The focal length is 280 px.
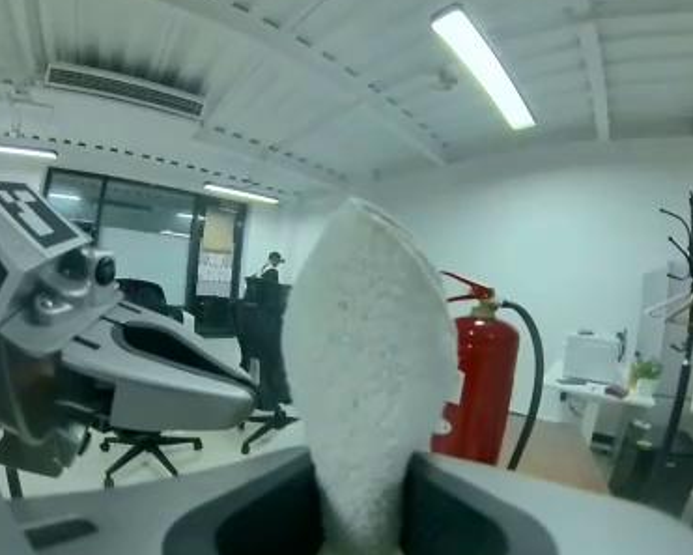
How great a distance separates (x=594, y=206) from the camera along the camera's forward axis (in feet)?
6.296

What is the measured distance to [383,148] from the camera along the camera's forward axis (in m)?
3.304

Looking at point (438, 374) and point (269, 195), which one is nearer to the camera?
point (438, 374)

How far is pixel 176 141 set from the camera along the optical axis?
3.332 metres

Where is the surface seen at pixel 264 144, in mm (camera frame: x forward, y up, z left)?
(3473, 1730, 1076)

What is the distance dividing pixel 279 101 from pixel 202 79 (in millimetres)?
754

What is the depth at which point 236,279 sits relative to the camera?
4901mm

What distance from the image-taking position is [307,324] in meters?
0.086

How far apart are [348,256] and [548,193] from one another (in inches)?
116.94

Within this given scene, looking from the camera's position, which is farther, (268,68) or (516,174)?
(516,174)

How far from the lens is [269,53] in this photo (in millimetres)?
1729

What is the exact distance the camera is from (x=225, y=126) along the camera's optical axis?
304.1 cm

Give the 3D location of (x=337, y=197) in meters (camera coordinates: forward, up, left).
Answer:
(4.354, 1.259, 0.152)

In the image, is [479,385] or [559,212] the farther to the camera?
[559,212]

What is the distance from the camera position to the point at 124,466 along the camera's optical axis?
124.3cm

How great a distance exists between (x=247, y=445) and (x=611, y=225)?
10.911 feet

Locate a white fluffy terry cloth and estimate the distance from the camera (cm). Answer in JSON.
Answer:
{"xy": [363, 357], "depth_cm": 7.7}

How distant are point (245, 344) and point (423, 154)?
2.987 metres
